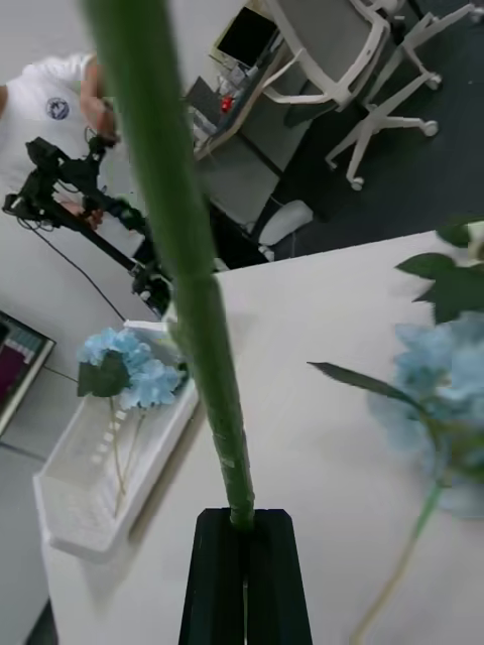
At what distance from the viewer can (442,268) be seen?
412mm

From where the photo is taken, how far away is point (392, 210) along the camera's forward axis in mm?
1791

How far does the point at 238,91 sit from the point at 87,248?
3.948ft

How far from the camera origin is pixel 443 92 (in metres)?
1.967

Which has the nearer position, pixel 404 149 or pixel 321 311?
pixel 321 311

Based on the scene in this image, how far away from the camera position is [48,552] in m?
0.829

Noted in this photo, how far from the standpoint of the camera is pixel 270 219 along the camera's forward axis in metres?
2.539

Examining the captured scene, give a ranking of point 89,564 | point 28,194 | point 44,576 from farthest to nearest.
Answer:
point 44,576 > point 28,194 > point 89,564

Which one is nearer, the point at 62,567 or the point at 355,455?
the point at 355,455

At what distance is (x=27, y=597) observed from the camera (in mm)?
2172

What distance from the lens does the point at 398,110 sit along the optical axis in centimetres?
222.4

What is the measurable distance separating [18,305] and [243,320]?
181.3 centimetres

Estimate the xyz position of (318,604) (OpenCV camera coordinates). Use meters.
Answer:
(0.071, 0.245, 0.343)

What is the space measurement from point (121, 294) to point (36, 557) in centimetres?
155.6

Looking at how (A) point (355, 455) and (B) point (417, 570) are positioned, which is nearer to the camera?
(B) point (417, 570)

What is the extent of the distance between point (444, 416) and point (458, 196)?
1.559 metres

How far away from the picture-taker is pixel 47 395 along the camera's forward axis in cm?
218.8

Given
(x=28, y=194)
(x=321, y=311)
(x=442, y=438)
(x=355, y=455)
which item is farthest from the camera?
(x=28, y=194)

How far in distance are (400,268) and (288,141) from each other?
2850 mm

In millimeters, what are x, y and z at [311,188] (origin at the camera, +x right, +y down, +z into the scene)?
(474, -864, 2530)

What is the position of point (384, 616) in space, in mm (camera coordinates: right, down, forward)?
(113, 224, 300)

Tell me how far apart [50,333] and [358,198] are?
181.1 cm

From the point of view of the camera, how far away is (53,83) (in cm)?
137.7
